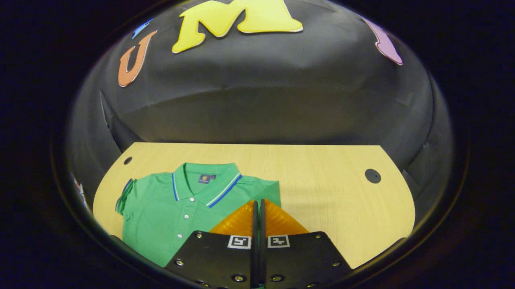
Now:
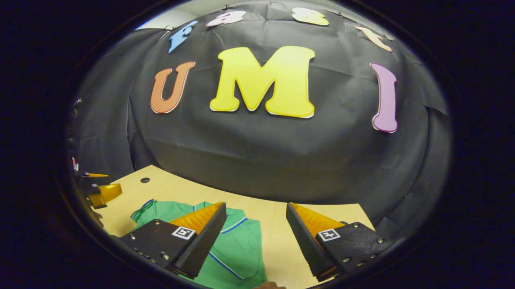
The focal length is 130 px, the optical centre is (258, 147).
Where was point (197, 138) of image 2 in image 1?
[164, 88]
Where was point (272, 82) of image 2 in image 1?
[243, 10]
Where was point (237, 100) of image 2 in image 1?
[202, 34]
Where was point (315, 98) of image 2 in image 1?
[299, 16]
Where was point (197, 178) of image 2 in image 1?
[177, 137]
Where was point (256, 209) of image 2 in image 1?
[252, 160]
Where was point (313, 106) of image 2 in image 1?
[300, 23]
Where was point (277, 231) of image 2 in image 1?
[288, 189]
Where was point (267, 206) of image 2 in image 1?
[268, 154]
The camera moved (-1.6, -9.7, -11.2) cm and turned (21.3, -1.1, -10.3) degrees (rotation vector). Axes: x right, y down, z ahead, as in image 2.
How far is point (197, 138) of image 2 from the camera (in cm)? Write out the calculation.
Same point in image 1: (164, 88)
Lens distortion: too large to triangulate
Depth by eye ~ 45.7 cm
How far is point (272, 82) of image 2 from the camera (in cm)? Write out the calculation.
Same point in image 1: (243, 10)
Lens distortion: too large to triangulate
Depth by eye ~ 36.5 cm
